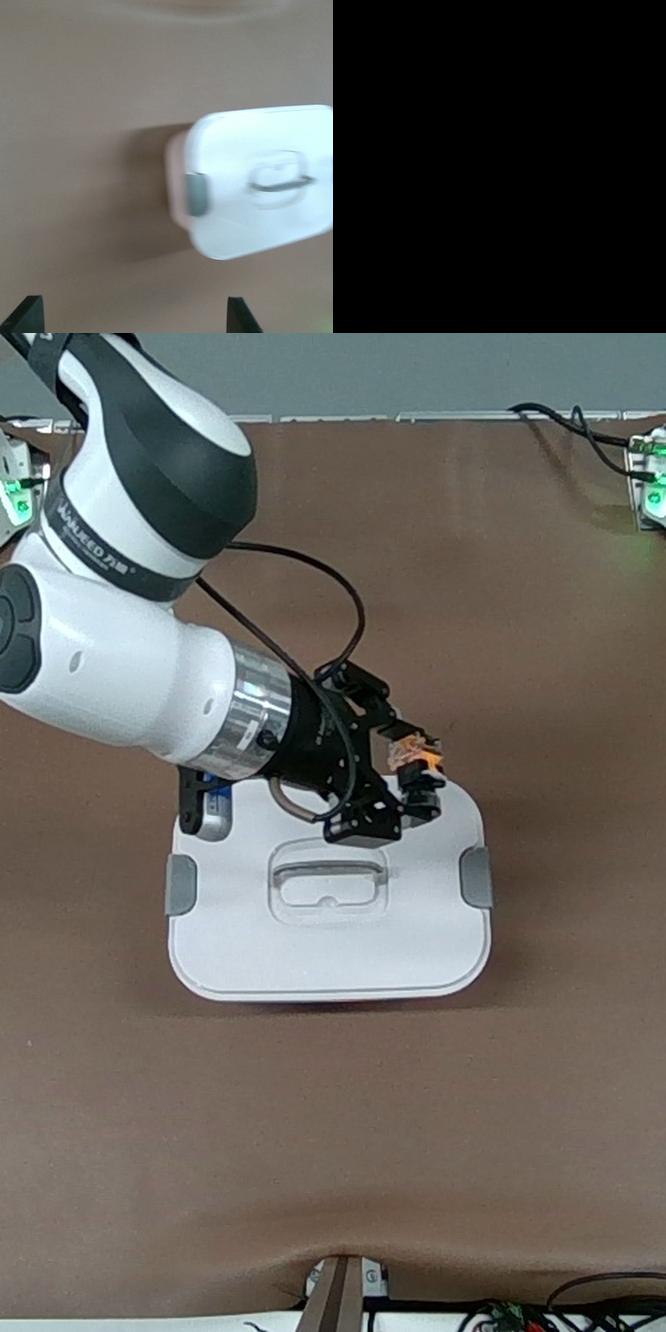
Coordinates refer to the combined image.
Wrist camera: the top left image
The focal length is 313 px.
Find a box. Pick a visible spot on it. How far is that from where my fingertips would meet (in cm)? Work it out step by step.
Where the fingertips would meet: pixel (134, 314), depth ≈ 16.4 cm
Box: pixel (260, 181), depth ≈ 51.6 cm
Ahead = object depth − fingertip depth = 51.6 − 16.4 = 35.2 cm
Right of the fingertips ≈ 18.7 cm
Down from the fingertips ≈ -8.7 cm
Total distance = √(ahead² + right² + down²) = √(35.2² + 18.7² + (-8.7)²) = 40.8 cm
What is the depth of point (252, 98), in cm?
67.0
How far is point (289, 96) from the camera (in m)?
0.708
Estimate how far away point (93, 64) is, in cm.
54.1
